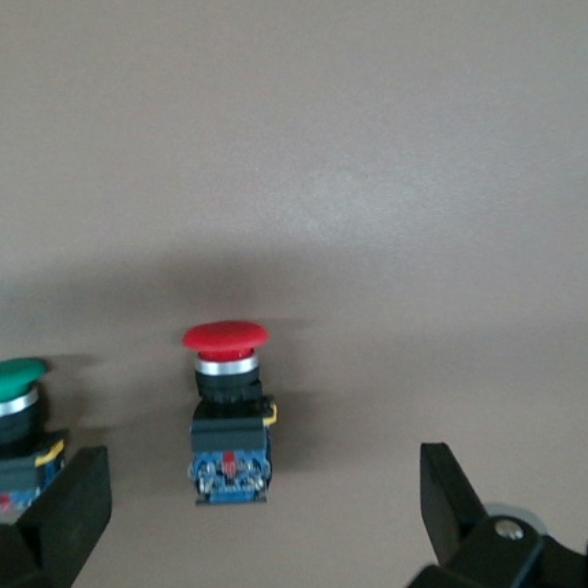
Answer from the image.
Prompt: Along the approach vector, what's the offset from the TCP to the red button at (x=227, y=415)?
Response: 0.076 metres

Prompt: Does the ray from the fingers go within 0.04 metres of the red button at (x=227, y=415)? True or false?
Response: true

